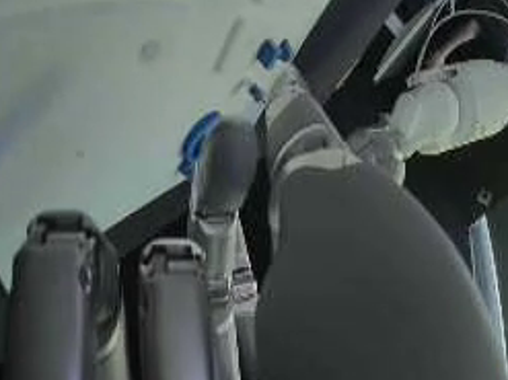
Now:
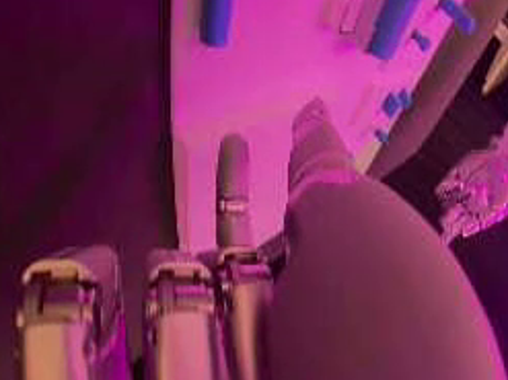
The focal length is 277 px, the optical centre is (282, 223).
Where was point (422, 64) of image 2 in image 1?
[312, 13]
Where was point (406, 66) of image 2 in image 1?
[288, 7]
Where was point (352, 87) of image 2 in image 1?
[213, 12]
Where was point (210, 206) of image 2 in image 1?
[12, 168]
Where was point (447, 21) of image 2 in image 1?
out of view
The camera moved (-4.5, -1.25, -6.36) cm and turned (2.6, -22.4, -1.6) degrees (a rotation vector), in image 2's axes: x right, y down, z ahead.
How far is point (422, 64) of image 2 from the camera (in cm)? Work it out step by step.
Same point in image 1: (312, 13)
Lens distortion: too large to triangulate
Estimated depth ≈ 34.2 cm
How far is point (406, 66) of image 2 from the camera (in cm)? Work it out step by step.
Same point in image 1: (288, 7)
Lens distortion: too large to triangulate
Estimated depth ≈ 31.0 cm
